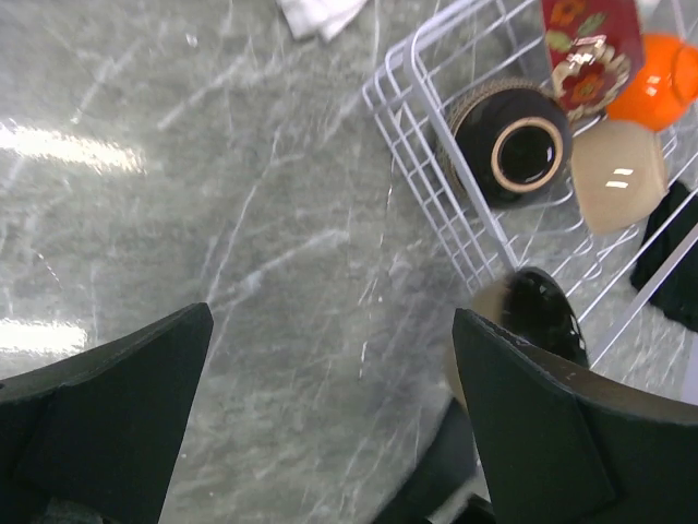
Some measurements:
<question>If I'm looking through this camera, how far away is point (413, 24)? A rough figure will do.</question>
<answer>37 cm</answer>
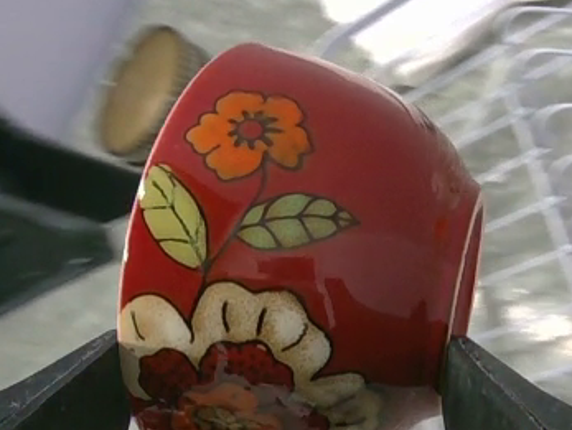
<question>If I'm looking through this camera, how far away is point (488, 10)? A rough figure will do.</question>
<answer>41 cm</answer>
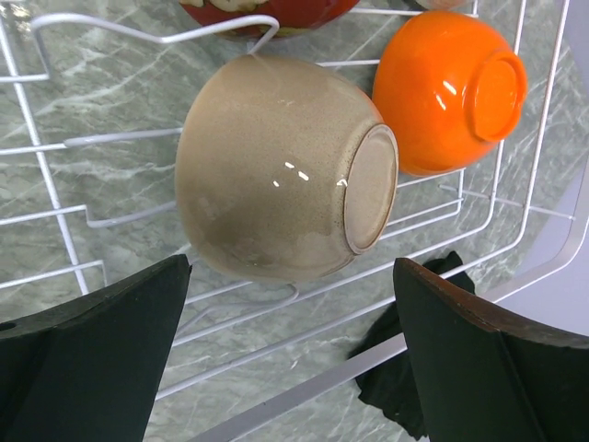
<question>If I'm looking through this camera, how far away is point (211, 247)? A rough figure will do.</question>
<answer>15 cm</answer>
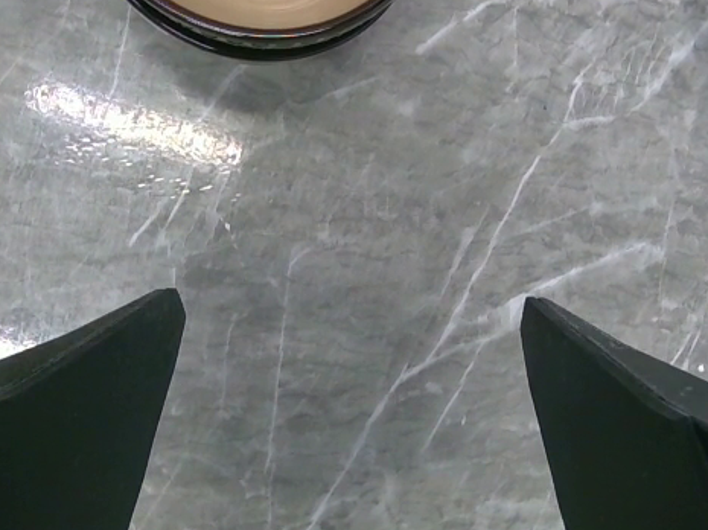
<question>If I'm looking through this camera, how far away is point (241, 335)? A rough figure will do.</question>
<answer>26 cm</answer>
